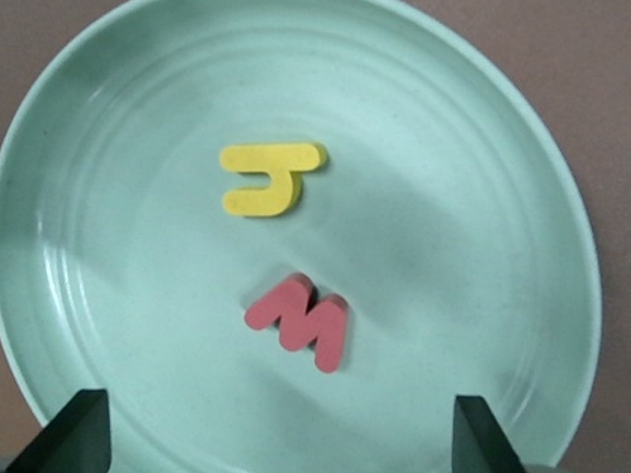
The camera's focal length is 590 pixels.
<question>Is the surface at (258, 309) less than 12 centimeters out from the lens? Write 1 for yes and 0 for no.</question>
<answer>0</answer>
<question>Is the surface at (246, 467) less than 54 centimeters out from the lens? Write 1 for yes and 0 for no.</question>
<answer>1</answer>
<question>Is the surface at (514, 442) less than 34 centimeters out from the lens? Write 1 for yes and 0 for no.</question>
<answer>1</answer>
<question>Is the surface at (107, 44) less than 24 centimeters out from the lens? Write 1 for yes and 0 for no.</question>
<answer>1</answer>
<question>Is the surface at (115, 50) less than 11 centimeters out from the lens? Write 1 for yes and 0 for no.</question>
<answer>0</answer>
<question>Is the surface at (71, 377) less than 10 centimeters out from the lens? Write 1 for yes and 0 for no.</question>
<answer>0</answer>
